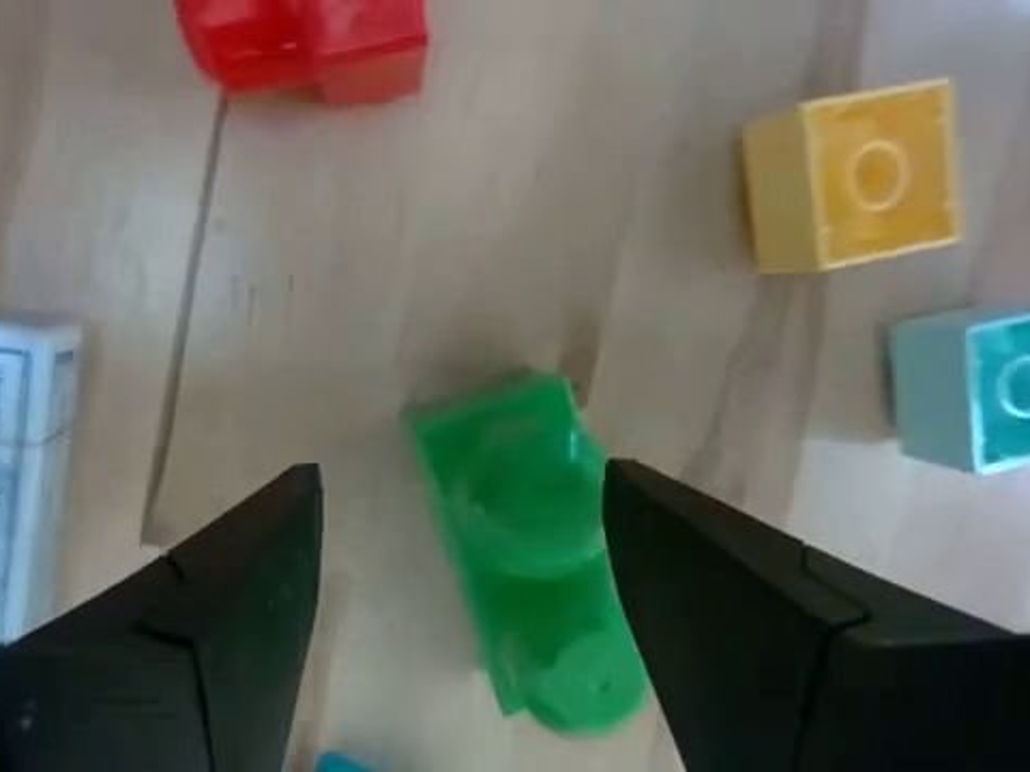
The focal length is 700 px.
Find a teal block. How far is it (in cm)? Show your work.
Pixel: (1001, 387)
Edges: (990, 309), (1002, 470)
Size in the image = √((1002 − 990)² + (470 − 309)²) = 161 px
Actual size ≈ 3.4 cm
Depth = focal length × actual size / size in the image = 700 × 3.4 / 161 = 14.8 cm
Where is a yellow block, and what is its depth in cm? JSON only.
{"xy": [848, 174], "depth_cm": 13.3}
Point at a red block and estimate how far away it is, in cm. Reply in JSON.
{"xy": [301, 43], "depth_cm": 11.1}
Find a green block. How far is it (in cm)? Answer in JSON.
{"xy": [524, 545], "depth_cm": 12.1}
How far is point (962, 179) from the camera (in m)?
0.162
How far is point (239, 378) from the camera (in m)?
0.140
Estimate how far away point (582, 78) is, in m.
0.144
